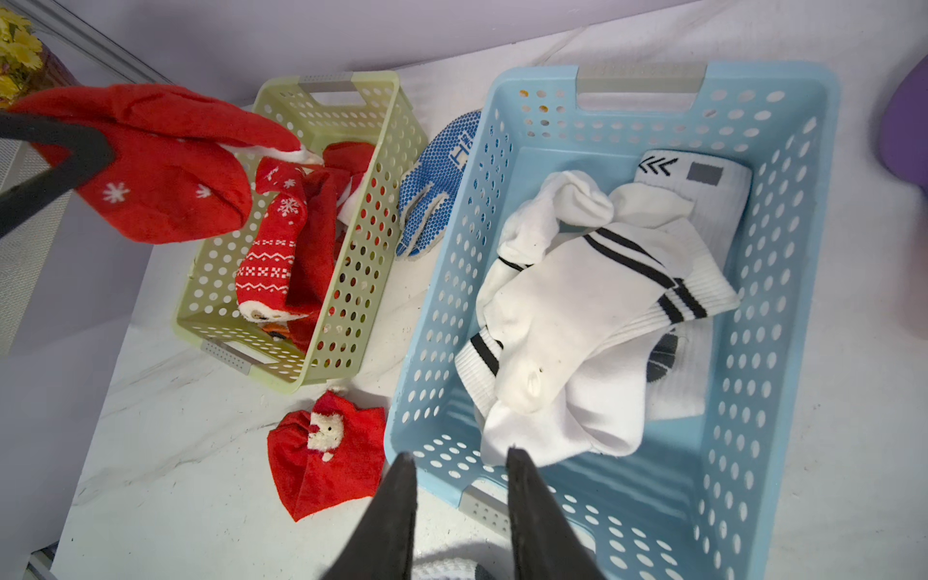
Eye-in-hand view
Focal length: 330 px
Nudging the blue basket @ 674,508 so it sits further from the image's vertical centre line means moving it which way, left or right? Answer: right
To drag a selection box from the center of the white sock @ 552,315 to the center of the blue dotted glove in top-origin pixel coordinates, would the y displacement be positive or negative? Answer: negative
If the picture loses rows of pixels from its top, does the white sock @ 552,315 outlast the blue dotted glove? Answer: yes
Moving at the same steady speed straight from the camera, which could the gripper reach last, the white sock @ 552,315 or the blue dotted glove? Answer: the blue dotted glove
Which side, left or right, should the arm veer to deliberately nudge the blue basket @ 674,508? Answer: right
